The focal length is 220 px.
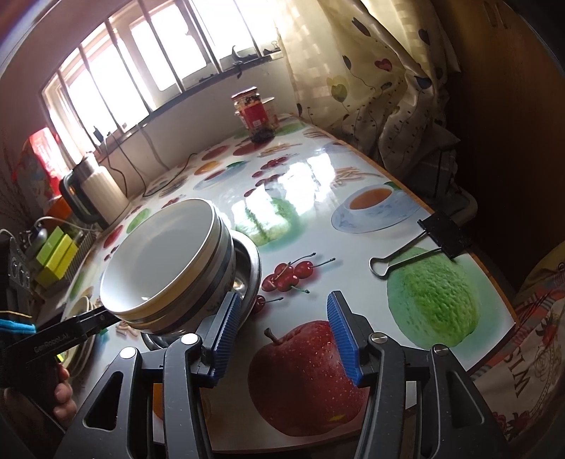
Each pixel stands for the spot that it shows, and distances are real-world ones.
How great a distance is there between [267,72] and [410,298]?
2.424 feet

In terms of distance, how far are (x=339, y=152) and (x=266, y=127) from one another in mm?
235

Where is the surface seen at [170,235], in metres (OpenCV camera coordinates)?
(-0.094, -0.004, 0.166)

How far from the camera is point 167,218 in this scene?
0.171 metres

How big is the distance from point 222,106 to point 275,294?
67.4 cm

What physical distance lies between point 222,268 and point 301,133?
0.396 meters

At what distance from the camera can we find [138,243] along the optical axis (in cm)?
16.3

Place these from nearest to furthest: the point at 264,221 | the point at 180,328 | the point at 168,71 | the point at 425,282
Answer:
the point at 180,328 < the point at 425,282 < the point at 264,221 < the point at 168,71

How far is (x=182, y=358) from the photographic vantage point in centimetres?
6.2

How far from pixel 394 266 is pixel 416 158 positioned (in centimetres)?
49.8

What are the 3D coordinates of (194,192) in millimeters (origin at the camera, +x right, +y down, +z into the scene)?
(-181, -97, 413)

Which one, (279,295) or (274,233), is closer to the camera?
(279,295)

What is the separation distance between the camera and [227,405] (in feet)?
0.401

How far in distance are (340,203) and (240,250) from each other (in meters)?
0.124

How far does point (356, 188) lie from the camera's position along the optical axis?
239mm

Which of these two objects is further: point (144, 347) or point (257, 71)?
point (257, 71)

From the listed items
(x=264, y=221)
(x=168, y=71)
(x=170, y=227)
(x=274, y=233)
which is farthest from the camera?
(x=168, y=71)

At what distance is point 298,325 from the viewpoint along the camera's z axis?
0.154 metres

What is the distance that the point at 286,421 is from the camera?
0.104m

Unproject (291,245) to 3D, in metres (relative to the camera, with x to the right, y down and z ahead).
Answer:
(0.010, 0.005, 0.215)

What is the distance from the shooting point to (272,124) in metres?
0.518

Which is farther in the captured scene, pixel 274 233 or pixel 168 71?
pixel 168 71

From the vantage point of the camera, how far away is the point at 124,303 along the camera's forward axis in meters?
0.121
